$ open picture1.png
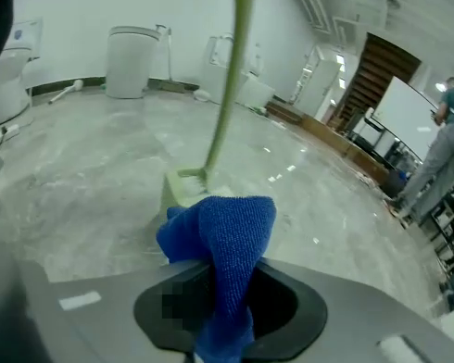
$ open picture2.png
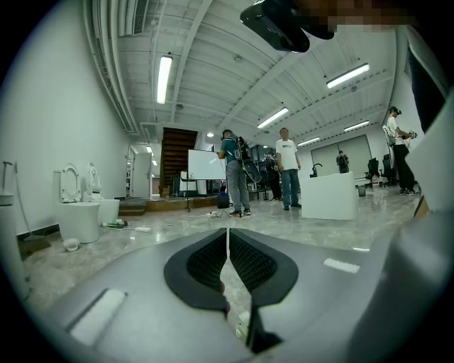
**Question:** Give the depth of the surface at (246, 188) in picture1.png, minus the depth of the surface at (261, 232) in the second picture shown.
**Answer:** -64.5 centimeters

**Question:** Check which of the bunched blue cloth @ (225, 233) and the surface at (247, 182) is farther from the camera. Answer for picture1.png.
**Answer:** the surface at (247, 182)

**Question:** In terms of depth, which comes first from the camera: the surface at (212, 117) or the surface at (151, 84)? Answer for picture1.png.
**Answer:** the surface at (212, 117)

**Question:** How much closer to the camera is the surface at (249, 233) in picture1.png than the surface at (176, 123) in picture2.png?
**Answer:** 290.1 centimeters

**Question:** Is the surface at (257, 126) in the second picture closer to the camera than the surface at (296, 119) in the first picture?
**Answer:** no

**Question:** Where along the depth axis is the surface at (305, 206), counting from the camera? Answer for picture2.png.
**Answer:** 130.7 centimeters

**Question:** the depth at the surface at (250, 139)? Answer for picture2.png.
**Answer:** 449.6 centimeters

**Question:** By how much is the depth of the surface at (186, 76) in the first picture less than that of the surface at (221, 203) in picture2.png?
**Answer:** 120.9 centimeters

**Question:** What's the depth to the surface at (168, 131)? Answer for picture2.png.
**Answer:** 340.9 centimeters

